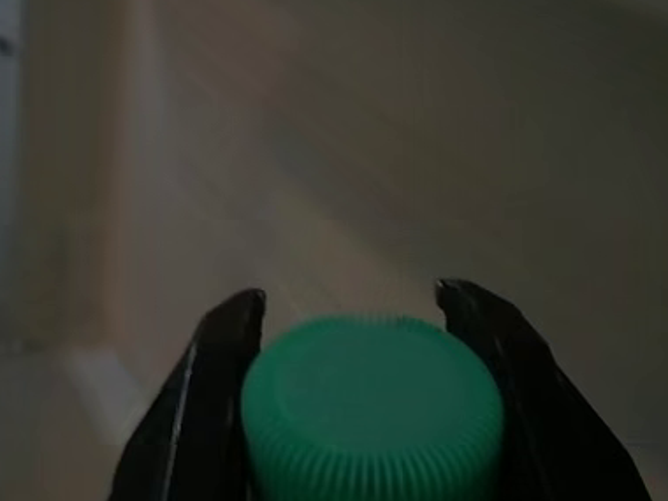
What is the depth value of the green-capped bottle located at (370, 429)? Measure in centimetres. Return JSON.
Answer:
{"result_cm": 7.0}
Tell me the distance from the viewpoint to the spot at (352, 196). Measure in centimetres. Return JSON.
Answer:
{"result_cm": 28.3}
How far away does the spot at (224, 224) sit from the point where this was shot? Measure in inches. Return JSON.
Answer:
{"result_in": 13.6}
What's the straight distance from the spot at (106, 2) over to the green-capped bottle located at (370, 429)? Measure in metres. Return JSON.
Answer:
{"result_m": 0.342}
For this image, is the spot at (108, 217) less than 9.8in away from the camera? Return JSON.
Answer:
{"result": false}
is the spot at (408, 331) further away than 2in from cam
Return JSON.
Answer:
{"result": true}
